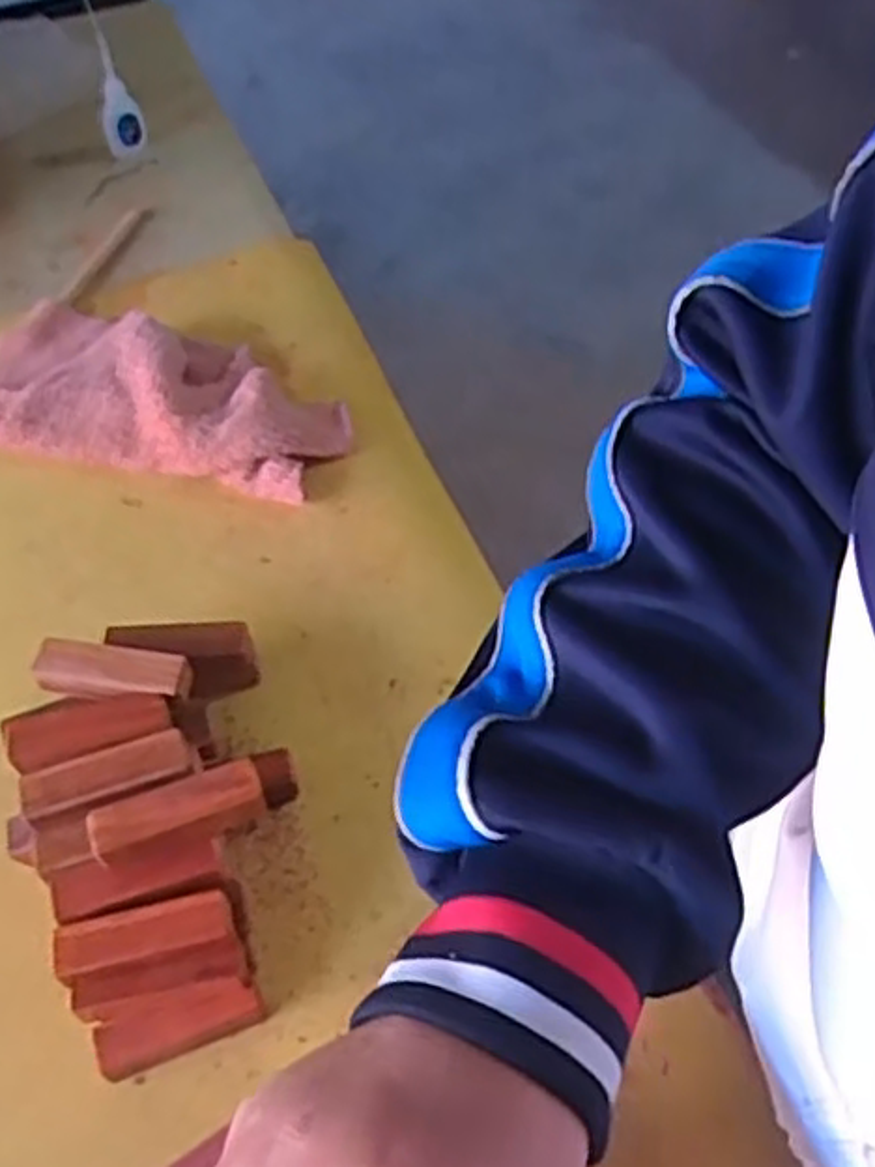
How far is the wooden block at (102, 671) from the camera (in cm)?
57.7
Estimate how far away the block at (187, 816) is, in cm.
51.4
